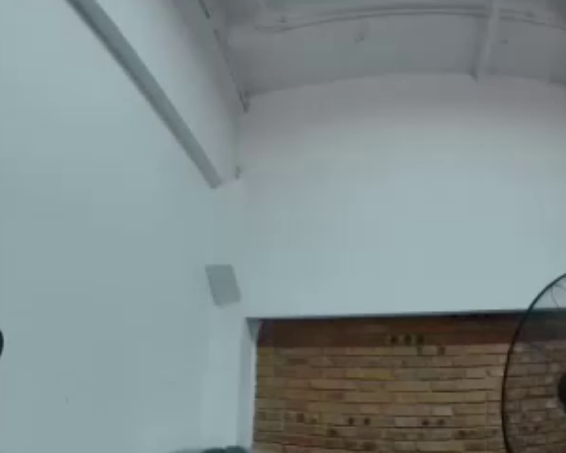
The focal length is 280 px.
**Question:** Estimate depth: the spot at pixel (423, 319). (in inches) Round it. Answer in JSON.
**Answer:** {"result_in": 56}

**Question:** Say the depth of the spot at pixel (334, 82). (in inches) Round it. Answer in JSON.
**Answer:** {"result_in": 87}

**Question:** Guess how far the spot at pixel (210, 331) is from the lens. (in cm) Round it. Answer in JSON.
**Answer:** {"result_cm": 134}

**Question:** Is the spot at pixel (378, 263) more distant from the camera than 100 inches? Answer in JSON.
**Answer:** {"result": false}

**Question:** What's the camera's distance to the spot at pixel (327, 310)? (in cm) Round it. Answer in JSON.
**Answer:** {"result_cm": 137}

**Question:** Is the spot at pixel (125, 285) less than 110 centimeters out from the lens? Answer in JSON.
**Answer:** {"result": true}

